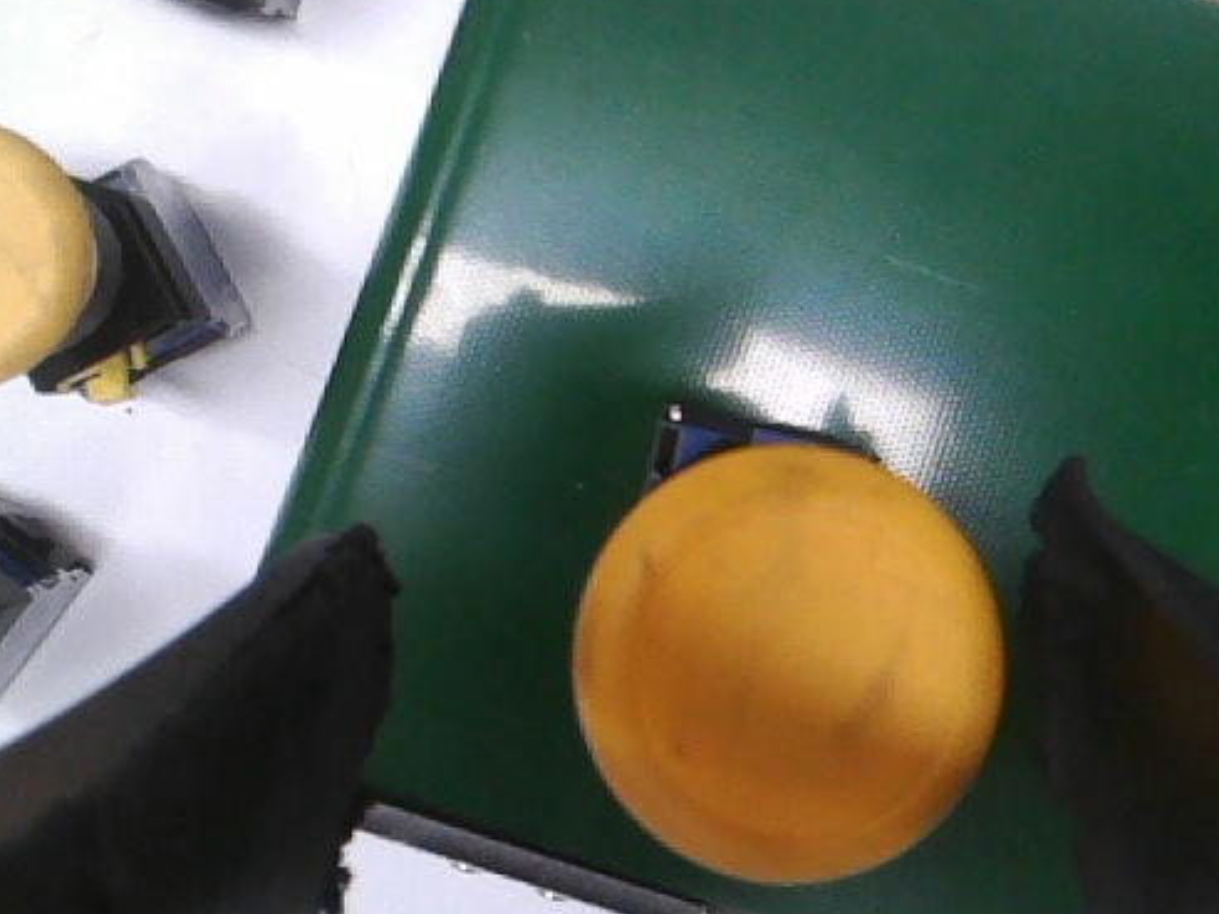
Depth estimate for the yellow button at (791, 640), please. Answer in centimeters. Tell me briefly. The camera is separated from the yellow button at (791, 640) by 12.0 centimeters.
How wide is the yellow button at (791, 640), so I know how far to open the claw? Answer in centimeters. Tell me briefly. The real-world width of the yellow button at (791, 640) is close to 4.3 centimeters.
